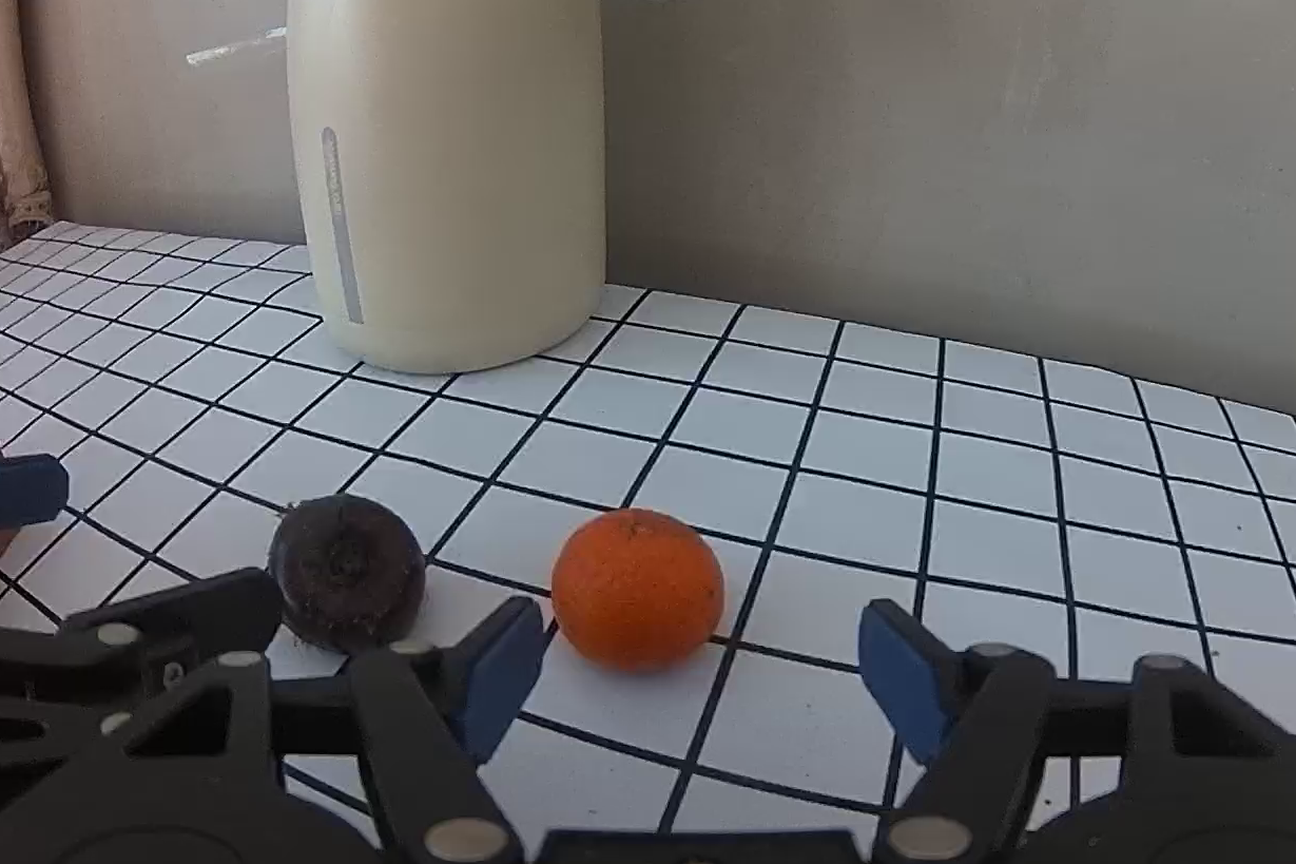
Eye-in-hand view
For a two-finger grasp, how wide is the orange fruit at pixel (635, 581) (centimetres)? Maybe 4.1 cm.
depth of the dark fruit at pixel (348, 568)
Answer in centimetres. The camera is 18.3 cm from the dark fruit at pixel (348, 568).
